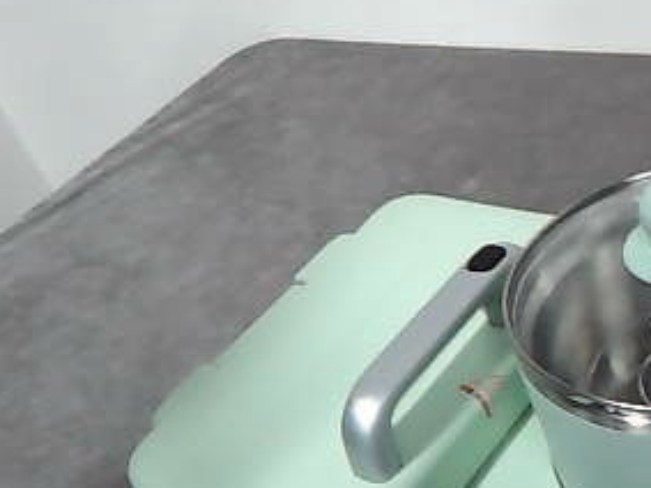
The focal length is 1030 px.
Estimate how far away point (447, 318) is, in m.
0.48
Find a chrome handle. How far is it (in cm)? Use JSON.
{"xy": [366, 429], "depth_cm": 45.7}
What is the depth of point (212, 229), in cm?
86.0
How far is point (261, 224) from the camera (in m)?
0.84
